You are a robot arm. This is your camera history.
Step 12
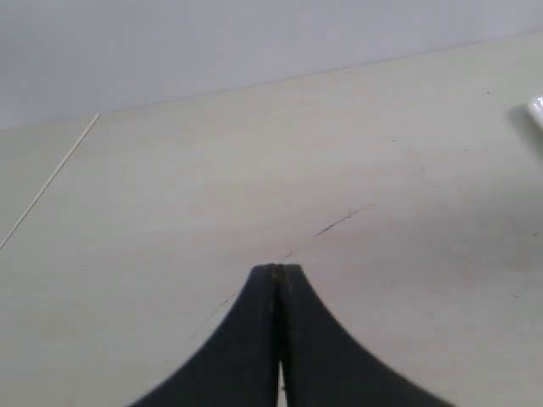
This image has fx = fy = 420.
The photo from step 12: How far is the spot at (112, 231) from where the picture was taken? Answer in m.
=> That's 0.442 m.
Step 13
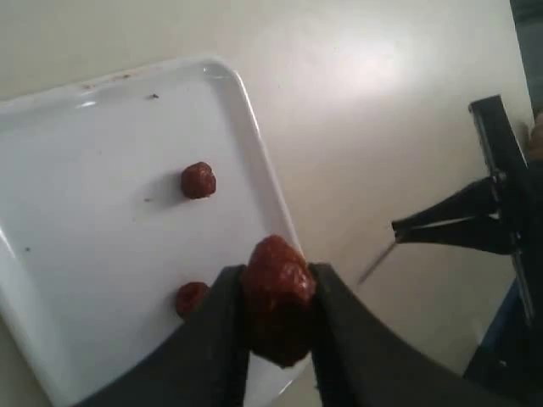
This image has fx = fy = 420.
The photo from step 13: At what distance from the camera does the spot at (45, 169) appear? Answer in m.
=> Its depth is about 0.230 m.
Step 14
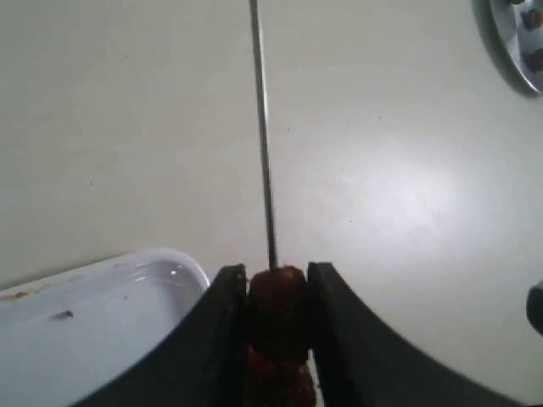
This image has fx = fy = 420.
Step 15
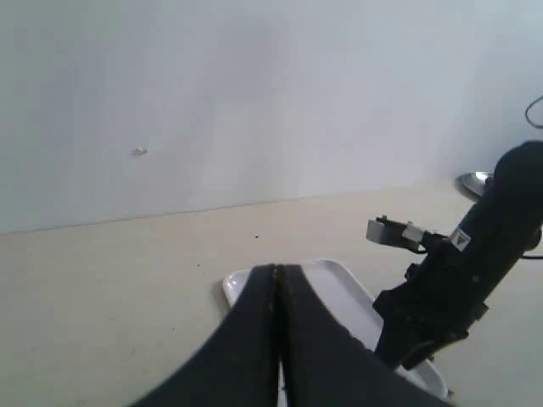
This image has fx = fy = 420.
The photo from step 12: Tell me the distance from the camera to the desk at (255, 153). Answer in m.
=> Its depth is about 0.506 m.
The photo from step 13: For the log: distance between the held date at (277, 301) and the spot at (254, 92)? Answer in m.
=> It comes to 0.257 m.
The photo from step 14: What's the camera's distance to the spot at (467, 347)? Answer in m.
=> Estimated at 0.382 m.
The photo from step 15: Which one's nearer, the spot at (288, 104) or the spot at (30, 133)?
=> The spot at (30, 133) is closest.
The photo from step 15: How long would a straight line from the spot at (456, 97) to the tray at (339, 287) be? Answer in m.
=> About 0.530 m, straight-line.
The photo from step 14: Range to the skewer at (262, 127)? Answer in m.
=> It's 0.289 m away.
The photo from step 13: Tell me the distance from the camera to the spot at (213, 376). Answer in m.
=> About 0.076 m.
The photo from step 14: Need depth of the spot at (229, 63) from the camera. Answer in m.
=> Looks like 0.284 m.
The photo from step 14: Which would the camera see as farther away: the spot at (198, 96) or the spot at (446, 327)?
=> Farther: the spot at (446, 327)
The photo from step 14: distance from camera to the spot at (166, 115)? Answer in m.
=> About 0.248 m.
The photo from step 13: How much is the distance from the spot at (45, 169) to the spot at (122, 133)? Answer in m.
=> That's roughly 0.049 m.
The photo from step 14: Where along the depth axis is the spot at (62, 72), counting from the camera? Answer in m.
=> That's 0.217 m.
